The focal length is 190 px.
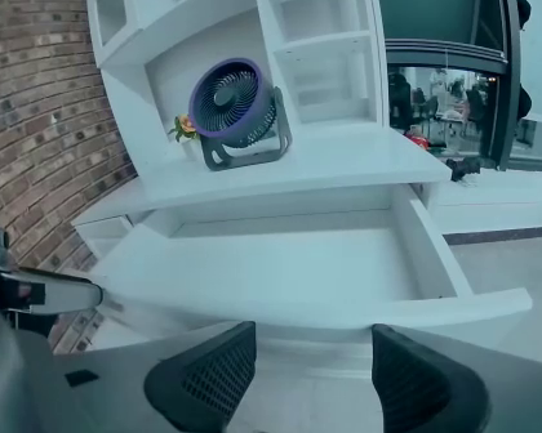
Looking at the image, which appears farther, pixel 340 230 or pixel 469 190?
pixel 469 190

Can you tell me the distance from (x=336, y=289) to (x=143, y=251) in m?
0.421

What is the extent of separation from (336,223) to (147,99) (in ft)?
3.512

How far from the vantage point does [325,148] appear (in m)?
0.344

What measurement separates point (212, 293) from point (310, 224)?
0.212 meters

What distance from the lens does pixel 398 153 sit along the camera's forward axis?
244mm

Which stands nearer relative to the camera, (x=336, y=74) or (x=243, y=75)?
(x=243, y=75)

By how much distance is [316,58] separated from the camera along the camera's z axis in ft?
1.957

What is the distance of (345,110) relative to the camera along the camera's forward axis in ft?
2.139

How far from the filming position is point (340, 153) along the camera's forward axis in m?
0.297

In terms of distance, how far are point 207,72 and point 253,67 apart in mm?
100

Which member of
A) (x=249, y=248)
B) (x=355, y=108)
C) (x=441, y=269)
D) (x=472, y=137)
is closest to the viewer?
(x=441, y=269)

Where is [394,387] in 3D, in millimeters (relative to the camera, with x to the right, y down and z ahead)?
(47, 70, 52)

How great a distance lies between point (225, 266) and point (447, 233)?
115.6cm

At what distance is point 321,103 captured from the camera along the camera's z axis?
2.213 feet

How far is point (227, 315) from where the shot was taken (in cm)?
11.5

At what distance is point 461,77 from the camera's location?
695mm

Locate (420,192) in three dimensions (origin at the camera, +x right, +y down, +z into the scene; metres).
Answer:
(0.208, -0.038, 0.226)

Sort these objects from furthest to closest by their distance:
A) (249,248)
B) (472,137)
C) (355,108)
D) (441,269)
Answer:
(472,137) > (355,108) > (249,248) > (441,269)

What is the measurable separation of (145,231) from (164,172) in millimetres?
265

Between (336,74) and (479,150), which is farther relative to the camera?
(479,150)

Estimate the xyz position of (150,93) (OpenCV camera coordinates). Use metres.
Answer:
(-0.624, -0.612, 0.859)

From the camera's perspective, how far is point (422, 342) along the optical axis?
52 millimetres
